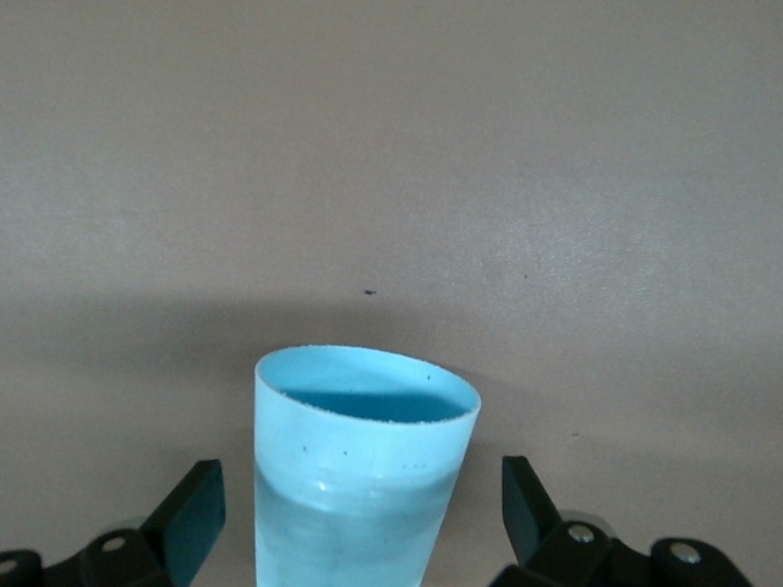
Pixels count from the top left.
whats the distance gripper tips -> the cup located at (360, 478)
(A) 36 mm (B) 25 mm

(A)

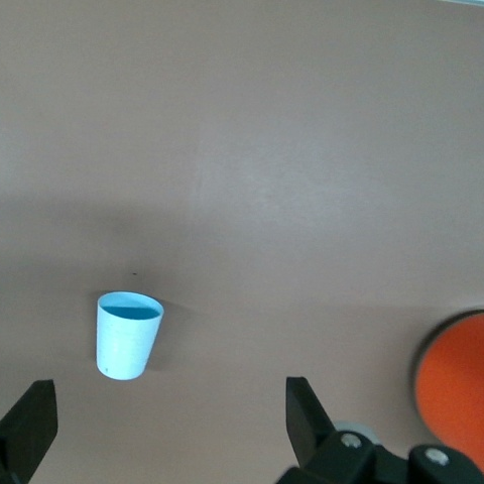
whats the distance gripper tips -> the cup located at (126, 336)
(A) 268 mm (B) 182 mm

(A)

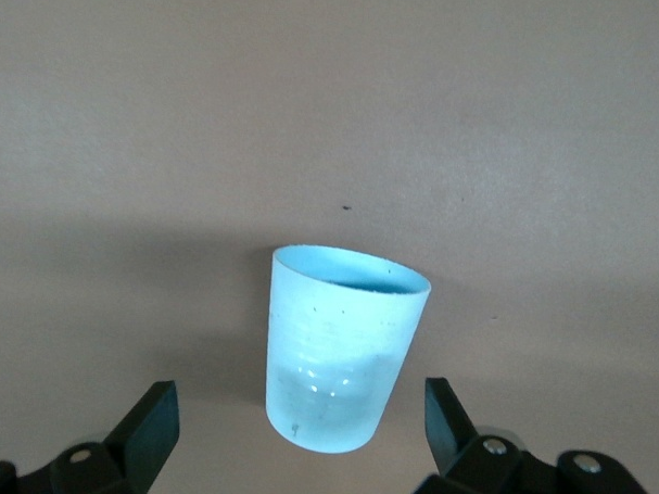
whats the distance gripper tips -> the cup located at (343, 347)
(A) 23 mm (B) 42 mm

(A)

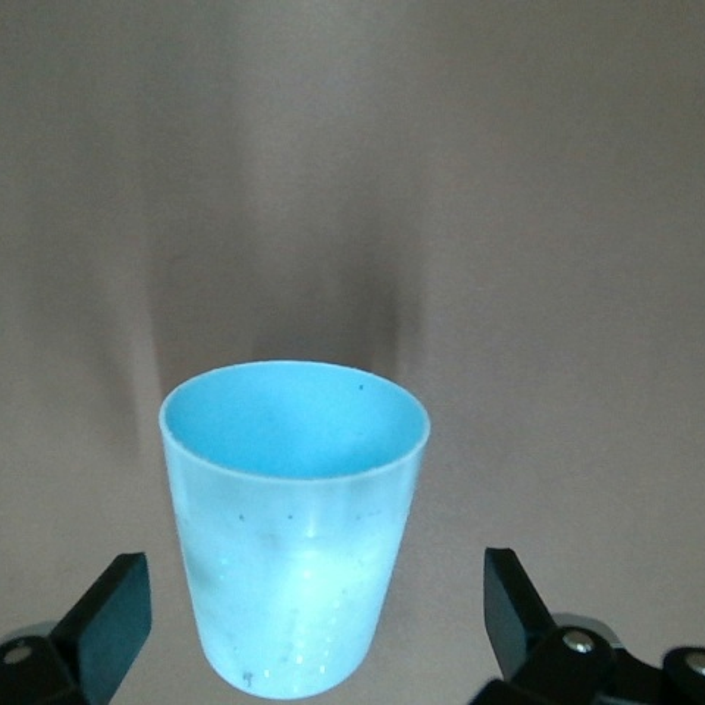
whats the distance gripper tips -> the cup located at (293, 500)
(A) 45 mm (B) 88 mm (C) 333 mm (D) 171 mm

(A)

